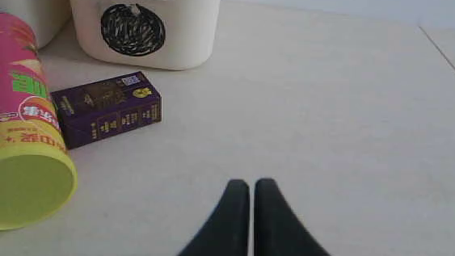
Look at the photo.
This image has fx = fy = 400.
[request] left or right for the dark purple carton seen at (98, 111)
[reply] Left, that's it.
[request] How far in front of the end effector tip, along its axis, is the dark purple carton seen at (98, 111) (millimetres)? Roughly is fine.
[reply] 222mm in the pointing direction.
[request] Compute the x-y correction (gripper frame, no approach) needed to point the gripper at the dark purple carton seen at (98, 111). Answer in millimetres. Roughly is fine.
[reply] Shift 135mm to the left and 58mm down.
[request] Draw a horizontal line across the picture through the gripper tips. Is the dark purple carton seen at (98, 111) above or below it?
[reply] The dark purple carton seen at (98, 111) appears above the gripper tips in the picture.
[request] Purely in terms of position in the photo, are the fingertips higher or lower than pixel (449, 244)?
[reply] In the photo, the fingertips appear higher than pixel (449, 244).
